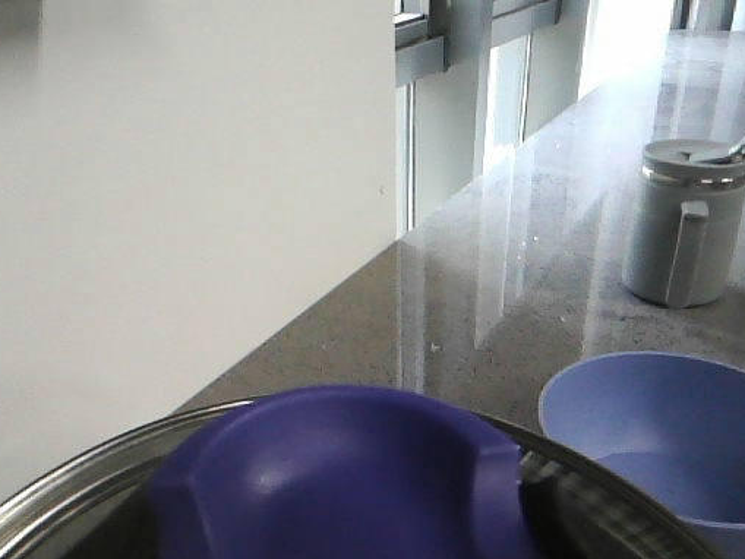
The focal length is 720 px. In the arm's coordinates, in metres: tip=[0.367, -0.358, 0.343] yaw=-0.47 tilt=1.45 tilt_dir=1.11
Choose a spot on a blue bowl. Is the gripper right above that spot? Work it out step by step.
Blue bowl: pixel (347, 556)
Spot straight below the gripper: (351, 526)
Error right in the image ~ -0.001 m
Error up in the image ~ -0.014 m
Image right, in the arm's axes = (cos(yaw), sin(yaw)) = (cos(-0.47), sin(-0.47)) = (0.892, -0.453)
Image up, in the arm's axes = (-sin(yaw), cos(yaw)) = (0.453, 0.892)
Move = error right * image right + error up * image up = -0.001 * (0.892, -0.453) + (-0.014) * (0.453, 0.892) = (-0.007, -0.012) m
Target = tip + move = (0.367, -0.358) + (-0.007, -0.012) = (0.360, -0.370) m
Length of the move = sqrt((-0.007)**2 + (-0.012)**2) = 0.014 m
Lined up (within 0.02 m)? 0.014 < 0.02, so yes
